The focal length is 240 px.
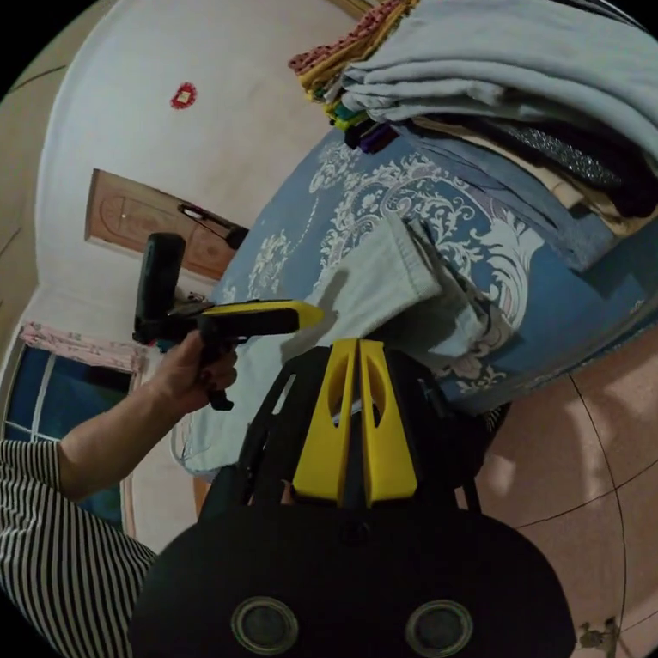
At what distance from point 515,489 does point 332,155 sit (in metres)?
1.299

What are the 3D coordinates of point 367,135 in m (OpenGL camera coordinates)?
(0.079, 0.471, -0.479)

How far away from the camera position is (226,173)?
2362 mm

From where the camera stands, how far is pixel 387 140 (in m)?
0.482

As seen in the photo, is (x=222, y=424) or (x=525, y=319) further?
(x=222, y=424)

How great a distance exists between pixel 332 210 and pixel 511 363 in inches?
21.09

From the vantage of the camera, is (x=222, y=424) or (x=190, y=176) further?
(x=190, y=176)

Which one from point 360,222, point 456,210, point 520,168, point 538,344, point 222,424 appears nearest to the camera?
point 520,168

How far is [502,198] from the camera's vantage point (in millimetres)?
216

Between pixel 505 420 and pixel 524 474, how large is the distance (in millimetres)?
199

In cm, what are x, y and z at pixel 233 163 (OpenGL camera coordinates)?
(-111.1, 186.9, -229.8)

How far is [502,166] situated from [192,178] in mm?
3158

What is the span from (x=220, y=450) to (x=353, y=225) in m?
0.800

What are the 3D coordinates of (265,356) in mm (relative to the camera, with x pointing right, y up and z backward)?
(-161, -65, -594)

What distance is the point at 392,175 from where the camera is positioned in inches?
17.35

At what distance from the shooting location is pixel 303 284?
0.578 m

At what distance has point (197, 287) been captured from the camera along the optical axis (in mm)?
3437

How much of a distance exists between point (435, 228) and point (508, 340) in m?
0.195

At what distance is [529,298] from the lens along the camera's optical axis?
7.82 inches

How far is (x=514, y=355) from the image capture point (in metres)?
0.224

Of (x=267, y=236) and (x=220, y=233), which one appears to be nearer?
(x=267, y=236)

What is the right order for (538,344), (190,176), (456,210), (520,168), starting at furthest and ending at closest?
1. (190,176)
2. (456,210)
3. (538,344)
4. (520,168)

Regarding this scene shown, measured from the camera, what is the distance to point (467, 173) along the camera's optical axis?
0.250 meters
